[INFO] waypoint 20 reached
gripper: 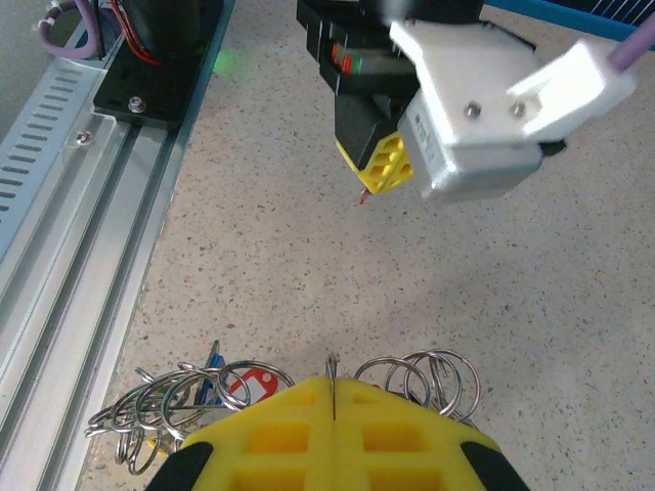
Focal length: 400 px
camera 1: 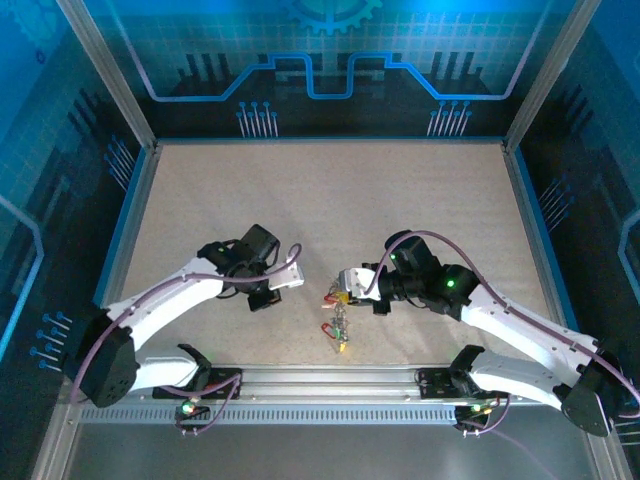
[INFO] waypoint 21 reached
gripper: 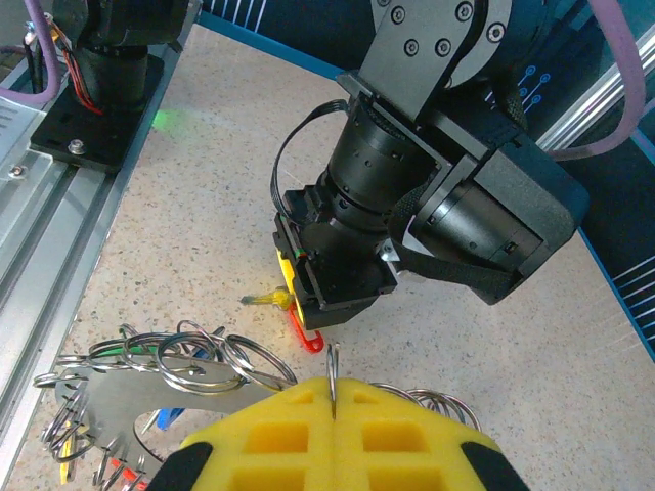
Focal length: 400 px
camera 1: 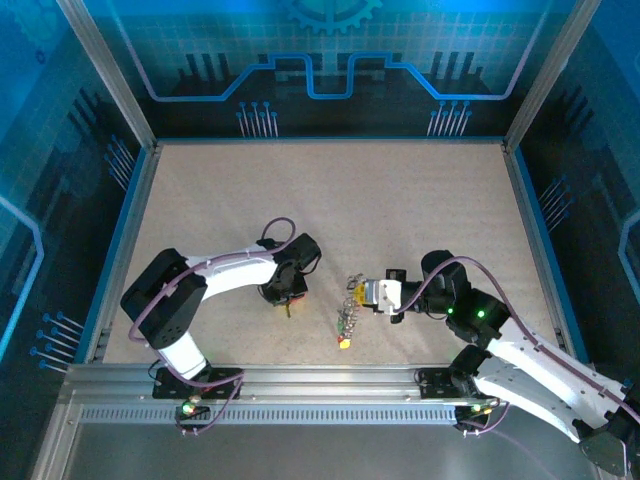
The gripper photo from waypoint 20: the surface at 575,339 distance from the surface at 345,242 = 8.1 inches.
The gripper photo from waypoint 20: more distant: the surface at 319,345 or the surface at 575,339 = The surface at 575,339.
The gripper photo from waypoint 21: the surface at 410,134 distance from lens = 7.1 inches.
